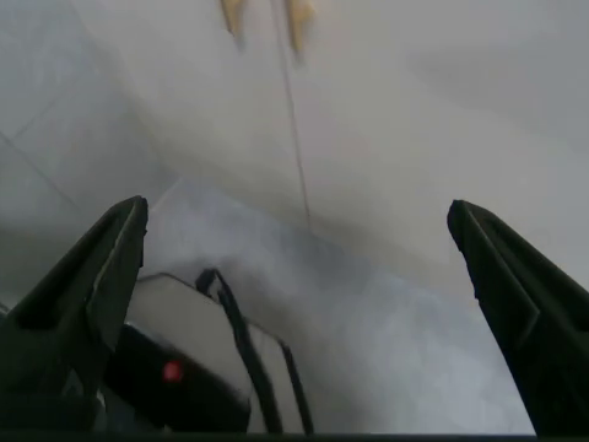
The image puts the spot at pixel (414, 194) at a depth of 52 cm.
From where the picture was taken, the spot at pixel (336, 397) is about 75 cm away.
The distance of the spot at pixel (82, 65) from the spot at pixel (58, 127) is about 12 cm.
